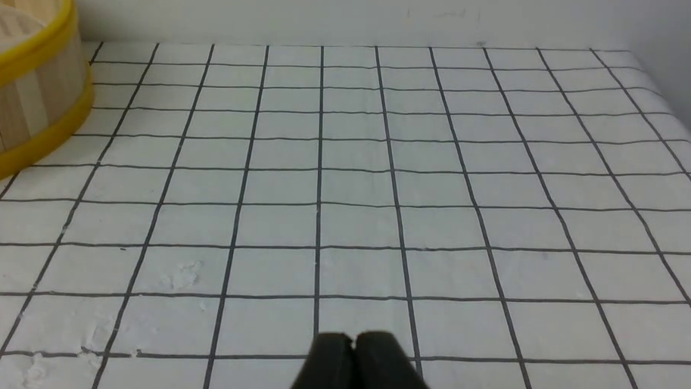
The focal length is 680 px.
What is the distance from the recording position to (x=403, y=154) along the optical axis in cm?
44.6

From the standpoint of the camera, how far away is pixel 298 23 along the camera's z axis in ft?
1.884

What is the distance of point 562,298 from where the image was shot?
1.128 feet

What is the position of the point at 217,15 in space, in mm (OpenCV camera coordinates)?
(-105, -148, 563)

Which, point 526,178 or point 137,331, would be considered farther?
point 526,178

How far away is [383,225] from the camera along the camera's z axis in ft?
1.262

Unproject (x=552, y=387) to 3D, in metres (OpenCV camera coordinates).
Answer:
(0.088, 0.083, 0.297)

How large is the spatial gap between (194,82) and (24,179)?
155 millimetres

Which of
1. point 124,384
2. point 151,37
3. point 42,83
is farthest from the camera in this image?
point 151,37

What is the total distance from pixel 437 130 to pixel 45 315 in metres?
0.276

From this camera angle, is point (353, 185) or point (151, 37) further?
point (151, 37)

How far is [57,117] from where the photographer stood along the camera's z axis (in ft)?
1.375

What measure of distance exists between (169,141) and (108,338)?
0.557 ft

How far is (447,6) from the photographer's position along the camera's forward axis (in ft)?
1.882

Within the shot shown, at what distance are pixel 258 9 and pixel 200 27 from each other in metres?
0.051

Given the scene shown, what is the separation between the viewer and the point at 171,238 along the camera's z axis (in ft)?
1.194

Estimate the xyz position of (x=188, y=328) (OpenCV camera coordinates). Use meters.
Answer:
(-0.073, 0.062, 0.313)

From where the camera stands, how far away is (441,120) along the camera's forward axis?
1.589ft

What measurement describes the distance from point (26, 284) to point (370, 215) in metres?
0.184

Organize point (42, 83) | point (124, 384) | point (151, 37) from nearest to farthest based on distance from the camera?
point (124, 384)
point (42, 83)
point (151, 37)

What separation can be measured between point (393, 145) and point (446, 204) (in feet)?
0.225

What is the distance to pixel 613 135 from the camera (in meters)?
0.479

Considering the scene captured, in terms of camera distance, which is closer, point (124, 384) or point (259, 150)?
point (124, 384)
